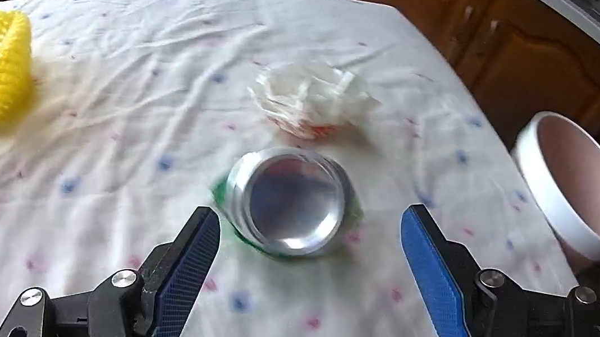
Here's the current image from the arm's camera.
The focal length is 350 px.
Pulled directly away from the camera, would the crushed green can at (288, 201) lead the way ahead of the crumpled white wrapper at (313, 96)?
no
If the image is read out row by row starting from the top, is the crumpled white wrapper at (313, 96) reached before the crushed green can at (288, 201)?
yes
